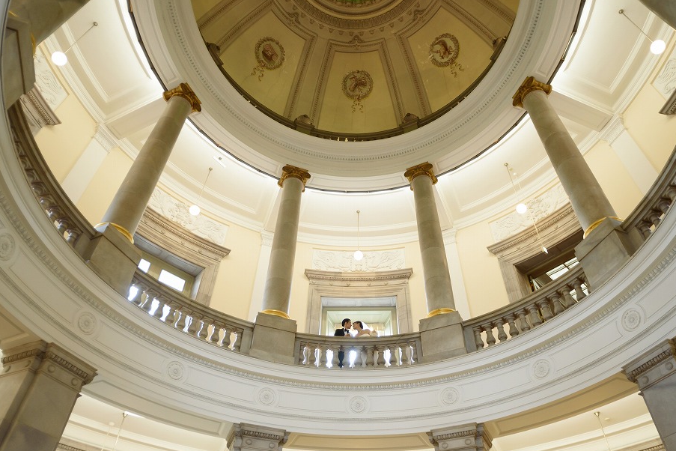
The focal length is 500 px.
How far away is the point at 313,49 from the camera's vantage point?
54.7 ft

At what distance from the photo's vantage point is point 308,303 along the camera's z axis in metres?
13.6

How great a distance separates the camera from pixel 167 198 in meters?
13.5

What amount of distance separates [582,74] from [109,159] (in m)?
11.6

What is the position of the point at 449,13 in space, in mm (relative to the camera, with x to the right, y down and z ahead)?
(3497, -6628, 15705)

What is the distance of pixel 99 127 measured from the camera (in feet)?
40.2

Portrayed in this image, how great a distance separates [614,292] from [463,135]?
285 inches

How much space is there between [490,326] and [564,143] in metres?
3.75

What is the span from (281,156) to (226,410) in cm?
764

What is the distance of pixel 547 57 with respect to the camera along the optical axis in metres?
11.4

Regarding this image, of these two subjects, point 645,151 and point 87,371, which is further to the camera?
point 645,151

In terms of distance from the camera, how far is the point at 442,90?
15575mm

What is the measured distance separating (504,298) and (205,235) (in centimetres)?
806

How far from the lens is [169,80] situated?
1189 centimetres

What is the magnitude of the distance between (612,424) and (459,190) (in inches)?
283

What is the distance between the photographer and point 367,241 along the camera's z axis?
15.2 m

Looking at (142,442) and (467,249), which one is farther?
(467,249)

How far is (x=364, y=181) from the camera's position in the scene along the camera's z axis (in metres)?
13.9

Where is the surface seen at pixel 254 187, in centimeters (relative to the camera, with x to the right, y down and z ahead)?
(-243, -109, 1452)

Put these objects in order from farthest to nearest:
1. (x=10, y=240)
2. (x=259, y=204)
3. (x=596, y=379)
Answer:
1. (x=259, y=204)
2. (x=596, y=379)
3. (x=10, y=240)

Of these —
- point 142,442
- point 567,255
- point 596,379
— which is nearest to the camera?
point 596,379

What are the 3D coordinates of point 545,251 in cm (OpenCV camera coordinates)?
(511, 64, 1214)
